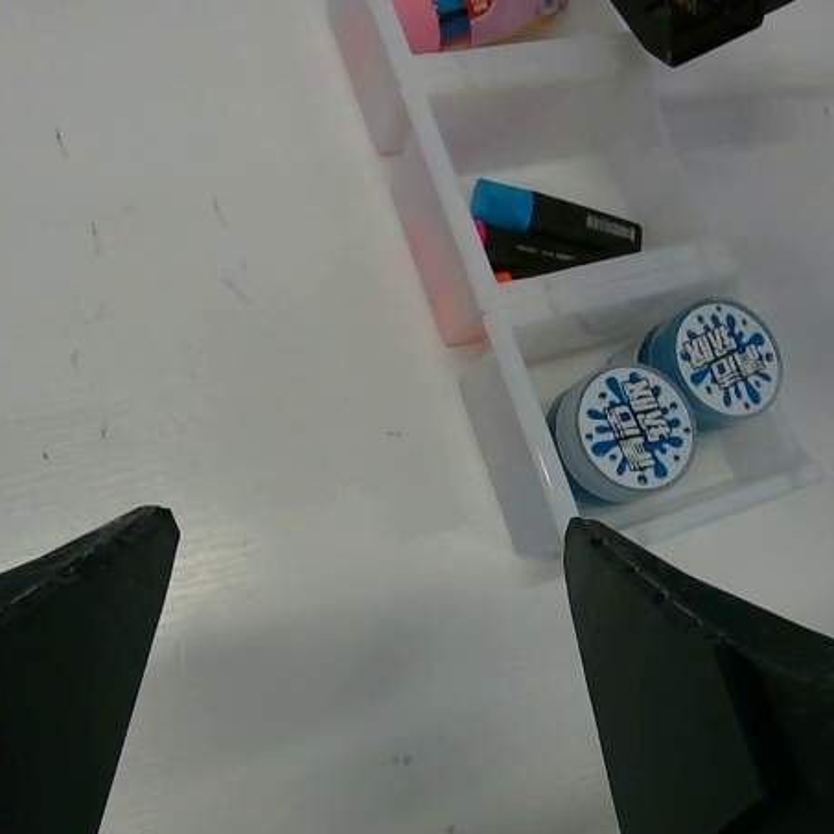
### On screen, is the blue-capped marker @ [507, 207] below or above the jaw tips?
Above

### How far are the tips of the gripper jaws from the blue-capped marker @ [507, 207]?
Approximately 0.307 m

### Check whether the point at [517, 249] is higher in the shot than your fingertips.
Yes

